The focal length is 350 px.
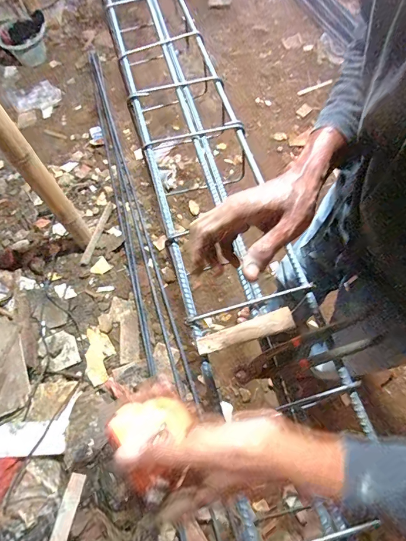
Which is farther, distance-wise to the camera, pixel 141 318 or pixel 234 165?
pixel 234 165

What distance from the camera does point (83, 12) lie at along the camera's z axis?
2.013 m

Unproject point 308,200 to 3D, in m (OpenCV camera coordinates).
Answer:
(0.113, -0.075, 0.365)

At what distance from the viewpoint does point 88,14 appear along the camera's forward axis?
6.601 ft

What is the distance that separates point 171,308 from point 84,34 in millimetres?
1681

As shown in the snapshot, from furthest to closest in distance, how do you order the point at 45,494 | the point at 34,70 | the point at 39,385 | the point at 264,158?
the point at 34,70, the point at 264,158, the point at 39,385, the point at 45,494

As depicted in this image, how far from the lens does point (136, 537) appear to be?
1.044 m

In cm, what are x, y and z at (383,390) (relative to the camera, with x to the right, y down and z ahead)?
(64.0, 42.7, 123.0)

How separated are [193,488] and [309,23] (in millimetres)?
2188

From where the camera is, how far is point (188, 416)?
0.326 metres

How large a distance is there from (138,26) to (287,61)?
0.976 meters

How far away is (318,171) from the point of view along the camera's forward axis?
1.226 feet

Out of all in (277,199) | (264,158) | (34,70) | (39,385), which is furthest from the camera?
(34,70)

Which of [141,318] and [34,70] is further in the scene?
[34,70]

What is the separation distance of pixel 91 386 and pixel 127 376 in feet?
0.466

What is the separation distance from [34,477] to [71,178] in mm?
1188

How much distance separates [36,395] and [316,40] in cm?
207.2

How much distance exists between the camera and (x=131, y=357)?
129.4cm

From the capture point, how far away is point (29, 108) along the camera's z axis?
1.729 meters

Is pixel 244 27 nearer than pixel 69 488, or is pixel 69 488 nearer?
pixel 69 488

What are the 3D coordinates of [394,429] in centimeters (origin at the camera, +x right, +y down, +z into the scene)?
(64.5, 53.6, 117.0)

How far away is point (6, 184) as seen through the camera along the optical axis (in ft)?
5.398

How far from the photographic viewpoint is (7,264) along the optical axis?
4.845 ft
